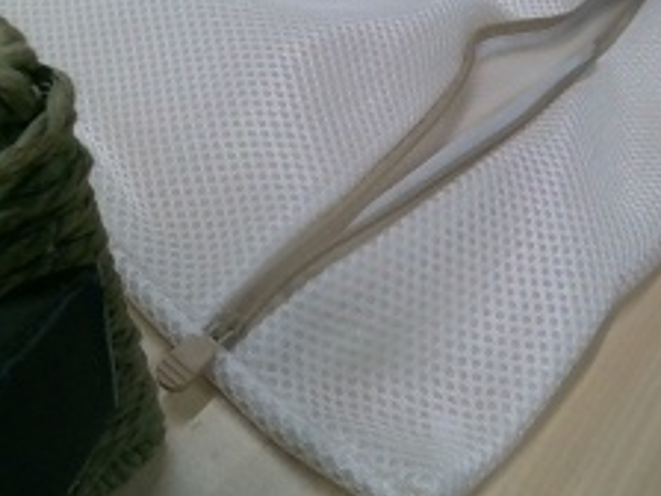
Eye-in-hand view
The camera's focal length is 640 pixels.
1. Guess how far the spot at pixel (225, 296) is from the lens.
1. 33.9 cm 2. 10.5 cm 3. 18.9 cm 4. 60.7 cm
3.
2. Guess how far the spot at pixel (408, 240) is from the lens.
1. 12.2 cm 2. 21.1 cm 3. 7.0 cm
2.
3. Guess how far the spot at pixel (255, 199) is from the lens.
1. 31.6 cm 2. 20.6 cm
2.
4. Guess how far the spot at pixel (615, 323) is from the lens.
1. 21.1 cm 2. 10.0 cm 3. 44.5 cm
1.
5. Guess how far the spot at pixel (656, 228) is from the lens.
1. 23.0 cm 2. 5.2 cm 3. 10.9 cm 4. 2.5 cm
1.
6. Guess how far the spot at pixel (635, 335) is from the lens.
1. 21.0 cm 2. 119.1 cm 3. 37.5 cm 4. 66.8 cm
1.
